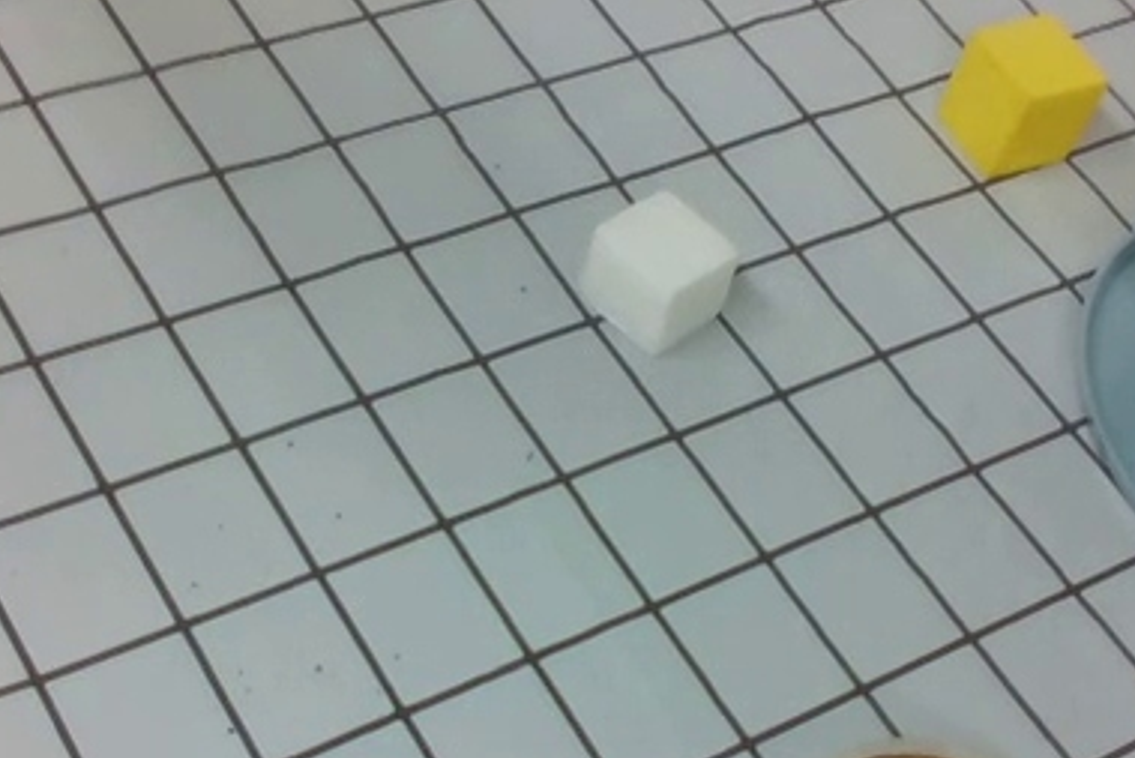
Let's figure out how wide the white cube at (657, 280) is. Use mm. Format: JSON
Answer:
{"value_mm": 41}
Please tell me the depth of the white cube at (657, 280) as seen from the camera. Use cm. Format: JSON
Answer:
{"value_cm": 50.1}
